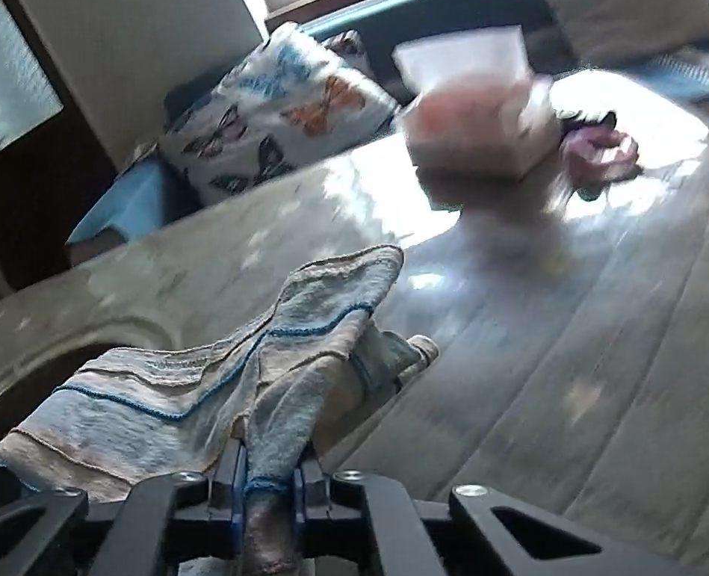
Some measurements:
If you measured straight from the surface at <210, 262> to the surface at <177, 13> with a ruler, what would you get?
[A] 1.67 meters
[B] 3.48 meters
=> [A]
The surface at <210, 262> or the surface at <177, 13>, which one's closer?
[A] the surface at <210, 262>
[B] the surface at <177, 13>
=> [A]
which is nearer, the surface at <275, 102> or the surface at <178, 72>
[A] the surface at <178, 72>
[B] the surface at <275, 102>
=> [B]
What depth would a depth sensor at the camera report for the surface at <240, 69>?
[A] 2.98 meters
[B] 1.65 meters
[C] 5.37 meters
[D] 9.68 meters
=> [B]
For the log: distance between the surface at <240, 69> and the surface at <433, 25>?
[A] 1.77 meters
[B] 0.65 meters
[C] 1.07 meters
[D] 0.39 meters
=> [B]
Tell me the distance from the viewpoint to the surface at <372, 63>.
[A] 1.75 meters
[B] 0.94 meters
=> [A]
Camera-to-surface at <433, 25> range?
[A] 7.40 meters
[B] 1.69 meters
[C] 3.53 meters
[D] 15.48 meters
=> [B]
I need the actual distance from the surface at <372, 63> to the surface at <178, 72>, not the on-screen one.
[A] 1.46 meters
[B] 6.01 meters
[C] 2.96 meters
[D] 0.72 meters
=> [D]
